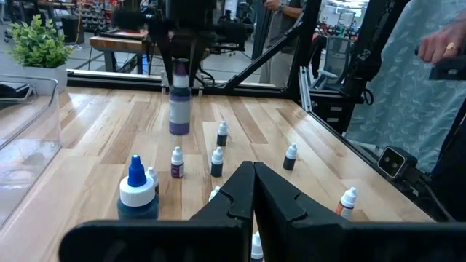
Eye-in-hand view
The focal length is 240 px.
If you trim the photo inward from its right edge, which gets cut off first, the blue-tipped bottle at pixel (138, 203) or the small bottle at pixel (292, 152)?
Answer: The small bottle
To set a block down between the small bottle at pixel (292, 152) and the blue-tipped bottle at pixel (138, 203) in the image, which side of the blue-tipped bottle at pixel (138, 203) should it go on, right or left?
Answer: Right
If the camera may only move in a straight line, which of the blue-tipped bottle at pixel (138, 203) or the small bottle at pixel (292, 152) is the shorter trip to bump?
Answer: The blue-tipped bottle
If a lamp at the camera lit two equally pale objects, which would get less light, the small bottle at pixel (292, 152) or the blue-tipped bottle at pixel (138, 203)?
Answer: The small bottle
